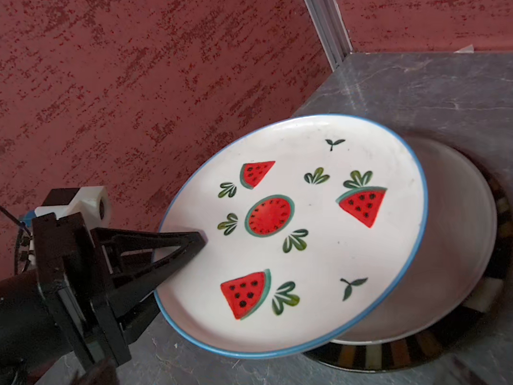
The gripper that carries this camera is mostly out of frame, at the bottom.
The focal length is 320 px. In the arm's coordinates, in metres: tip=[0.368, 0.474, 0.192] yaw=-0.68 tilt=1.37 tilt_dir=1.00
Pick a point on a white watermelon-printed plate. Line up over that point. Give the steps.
White watermelon-printed plate: at (304, 234)
Where the gripper would land: below the image
Error right in the image ≈ -0.014 m
Error up in the image ≈ 0.121 m
Image right, in the arm's axes = (cos(yaw), sin(yaw)) = (cos(-0.68), sin(-0.68)) = (0.778, -0.629)
Image up, in the arm's axes = (-sin(yaw), cos(yaw)) = (0.629, 0.778)
Move = error right × image right + error up × image up = -0.014 × (0.778, -0.629) + 0.121 × (0.629, 0.778) = (0.065, 0.103) m
New position = tip + move = (0.368, 0.474) + (0.065, 0.103) = (0.433, 0.577) m
Distance to move = √(0.065² + 0.103²) = 0.122 m
Lined up before the move (within 0.02 m)? 0.122 ≥ 0.02, so no
